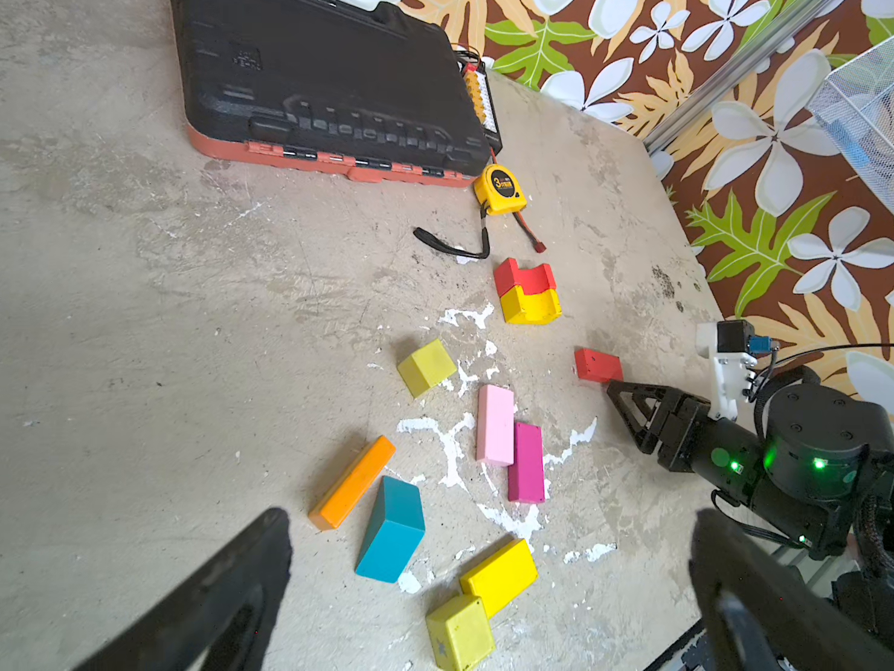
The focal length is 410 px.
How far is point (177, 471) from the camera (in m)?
0.232
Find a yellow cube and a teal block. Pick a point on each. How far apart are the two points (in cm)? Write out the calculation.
Yellow cube: pixel (459, 624), depth ≈ 25.7 cm
Teal block: pixel (394, 531), depth ≈ 26.1 cm
Difference in the image plane ≈ 6.8 cm
Depth difference = 26.1 - 25.7 = 0.4 cm
Straight-line distance = √(difference in the image plane² + depth difference²) = √(6.8² + 0.4²) = 6.8 cm
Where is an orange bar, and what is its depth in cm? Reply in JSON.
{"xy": [358, 478], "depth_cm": 25.7}
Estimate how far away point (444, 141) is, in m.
0.396
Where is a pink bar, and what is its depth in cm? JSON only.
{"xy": [495, 400], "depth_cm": 36.1}
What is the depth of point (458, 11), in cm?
57.9
